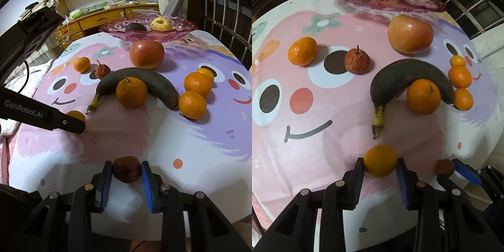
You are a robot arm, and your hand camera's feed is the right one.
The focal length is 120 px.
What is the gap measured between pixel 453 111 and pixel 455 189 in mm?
146

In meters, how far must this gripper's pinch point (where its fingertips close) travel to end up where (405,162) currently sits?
0.039

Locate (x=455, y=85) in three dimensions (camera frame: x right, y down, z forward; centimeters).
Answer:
(13.3, -7.2, 16.8)

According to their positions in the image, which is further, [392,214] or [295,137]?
[392,214]

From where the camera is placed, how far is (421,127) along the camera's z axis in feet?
0.505

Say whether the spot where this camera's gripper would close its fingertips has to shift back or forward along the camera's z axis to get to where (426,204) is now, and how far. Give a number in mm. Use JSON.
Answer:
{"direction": "back", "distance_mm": 75}

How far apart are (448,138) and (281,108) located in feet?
0.795

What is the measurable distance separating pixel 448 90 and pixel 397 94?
78 mm

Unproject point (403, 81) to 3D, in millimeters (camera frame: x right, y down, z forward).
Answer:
(29, -51, 127)

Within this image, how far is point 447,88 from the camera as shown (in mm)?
145

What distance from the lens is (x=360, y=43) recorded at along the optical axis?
142 millimetres

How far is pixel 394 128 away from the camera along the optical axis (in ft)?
0.475

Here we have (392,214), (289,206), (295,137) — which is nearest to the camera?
(289,206)

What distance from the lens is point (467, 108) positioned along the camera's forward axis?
0.492 ft

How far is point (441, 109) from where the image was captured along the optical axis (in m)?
0.165

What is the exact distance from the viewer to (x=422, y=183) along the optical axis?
7.4cm

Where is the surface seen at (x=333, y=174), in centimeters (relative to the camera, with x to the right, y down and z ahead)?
(-5.2, 5.6, 12.5)

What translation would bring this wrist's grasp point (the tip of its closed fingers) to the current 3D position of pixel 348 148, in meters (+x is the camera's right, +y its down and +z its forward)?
(-0.034, -0.016, 0.002)

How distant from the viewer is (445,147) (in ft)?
0.535

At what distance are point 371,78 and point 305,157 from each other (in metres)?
0.126

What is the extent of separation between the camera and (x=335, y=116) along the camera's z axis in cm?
13.0

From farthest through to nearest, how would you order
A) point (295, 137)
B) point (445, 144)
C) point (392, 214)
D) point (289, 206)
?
point (445, 144) > point (392, 214) > point (295, 137) > point (289, 206)

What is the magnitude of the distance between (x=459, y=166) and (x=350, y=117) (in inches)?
6.37

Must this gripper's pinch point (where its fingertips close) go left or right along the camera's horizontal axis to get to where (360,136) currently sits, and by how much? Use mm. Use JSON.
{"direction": "left", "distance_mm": 21}

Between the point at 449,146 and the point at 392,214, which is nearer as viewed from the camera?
the point at 392,214

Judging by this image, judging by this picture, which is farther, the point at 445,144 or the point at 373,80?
the point at 445,144

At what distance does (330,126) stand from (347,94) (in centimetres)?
4.1
